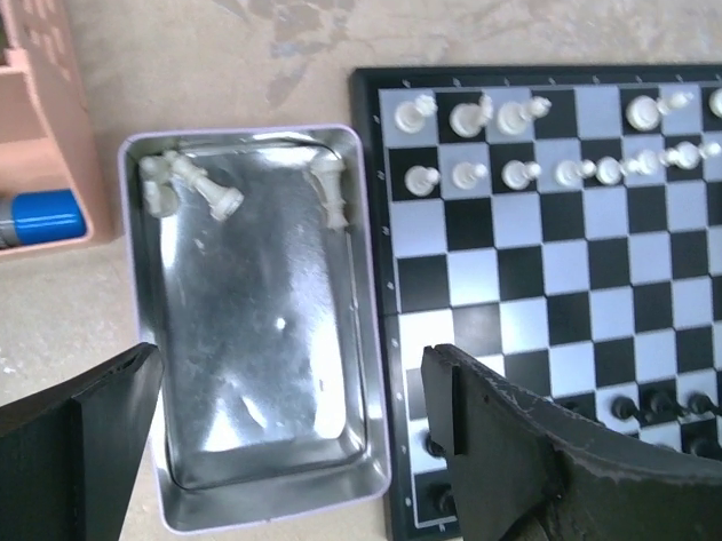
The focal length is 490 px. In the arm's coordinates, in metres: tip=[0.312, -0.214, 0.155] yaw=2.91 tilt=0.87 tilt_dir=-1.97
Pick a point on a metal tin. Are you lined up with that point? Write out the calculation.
Metal tin: pixel (254, 288)
Spot straight below the gripper: (263, 320)
Offset right in the picture ≈ -0.004 m
Offset up in the picture ≈ 0.018 m
Picture right, in the arm's axes = (cos(yaw), sin(yaw)) = (cos(2.91), sin(2.91)) = (-0.973, 0.230)
Picture up, in the arm's axes = (-sin(yaw), cos(yaw)) = (-0.230, -0.973)
Move = offset right × picture right + offset up × picture up = -0.004 × (-0.973, 0.230) + 0.018 × (-0.230, -0.973) = (0.000, -0.018) m
New position = tip + move = (0.312, -0.214) + (0.000, -0.018) = (0.312, -0.232) m
Distance to move = √(0.000² + (-0.018)²) = 0.018 m
Lined up (within 0.02 m)? 0.018 < 0.02, so yes
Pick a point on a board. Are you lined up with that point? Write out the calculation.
Board: pixel (588, 284)
Spot straight below the gripper: (263, 320)
Offset right in the picture ≈ 0.204 m
Offset up in the picture ≈ 0.021 m
Picture right, in the arm's axes = (cos(yaw), sin(yaw)) = (cos(2.91), sin(2.91)) = (-0.973, 0.230)
Picture up, in the arm's axes = (-sin(yaw), cos(yaw)) = (-0.230, -0.973)
Move = offset right × picture right + offset up × picture up = 0.204 × (-0.973, 0.230) + 0.021 × (-0.230, -0.973) = (-0.203, 0.026) m
New position = tip + move = (0.312, -0.214) + (-0.203, 0.026) = (0.109, -0.188) m
Distance to move = √((-0.203)² + 0.026²) = 0.205 m
Lined up (within 0.02 m)? 0.205 ≥ 0.02, so no
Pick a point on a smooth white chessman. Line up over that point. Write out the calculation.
Smooth white chessman: pixel (419, 109)
Spot straight below the gripper: (263, 320)
Offset right in the picture ≈ 0.085 m
Offset up in the picture ≈ 0.120 m
Picture right, in the arm's axes = (cos(yaw), sin(yaw)) = (cos(2.91), sin(2.91)) = (-0.973, 0.230)
Picture up, in the arm's axes = (-sin(yaw), cos(yaw)) = (-0.230, -0.973)
Move = offset right × picture right + offset up × picture up = 0.085 × (-0.973, 0.230) + 0.120 × (-0.230, -0.973) = (-0.110, -0.097) m
New position = tip + move = (0.312, -0.214) + (-0.110, -0.097) = (0.202, -0.311) m
Distance to move = √((-0.110)² + (-0.097)²) = 0.147 m
Lined up before the move (within 0.02 m)? 0.147 ≥ 0.02, so no
